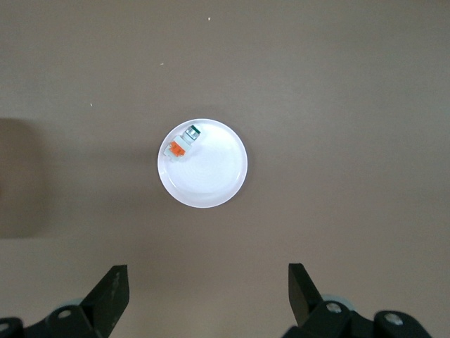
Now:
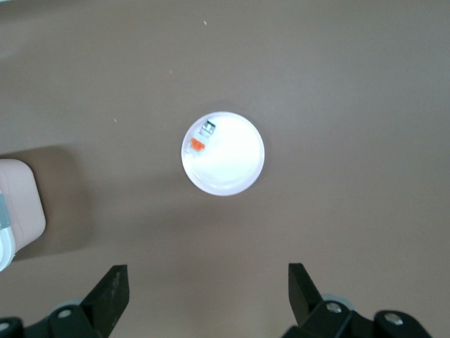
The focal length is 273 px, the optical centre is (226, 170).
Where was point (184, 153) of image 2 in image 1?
[161, 155]
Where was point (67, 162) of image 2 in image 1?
[29, 140]
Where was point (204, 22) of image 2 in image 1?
[208, 18]
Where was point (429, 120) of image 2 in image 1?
[417, 167]
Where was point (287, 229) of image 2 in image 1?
[256, 253]
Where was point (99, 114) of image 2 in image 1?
[74, 95]
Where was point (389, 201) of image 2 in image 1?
[362, 241]
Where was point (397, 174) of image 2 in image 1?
[376, 216]
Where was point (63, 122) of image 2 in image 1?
[31, 95]
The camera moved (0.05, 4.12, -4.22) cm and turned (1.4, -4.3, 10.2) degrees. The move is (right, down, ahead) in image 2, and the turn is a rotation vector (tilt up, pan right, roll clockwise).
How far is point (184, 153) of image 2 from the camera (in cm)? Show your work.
Same point in image 1: (161, 155)
Lens distortion: small
With the camera's turn undone = (161, 155) rotated by (-1.4, 4.3, -10.2) degrees = (181, 172)
Disparity in y = 172 − 153 = 19 px
Pixels from centre = 172 − 170 = 2 px
Depth = (focal length × move down − pixels from centre × move ahead) / disparity = (273 × 4.12 − 2 × (-4.22)) / 19 = (1124.76 − (-8.44)) / 19 = 1133.2 / 19 = 59.6 cm
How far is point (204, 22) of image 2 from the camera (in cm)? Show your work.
Same point in image 1: (208, 18)
Lens distortion: small
With the camera's turn undone = (208, 18) rotated by (-1.4, 4.3, -10.2) degrees = (203, 31)
Disparity in y = 31 − 22 = 9 px, too small to triangulate
Depth by eye ≈ 58.4 cm
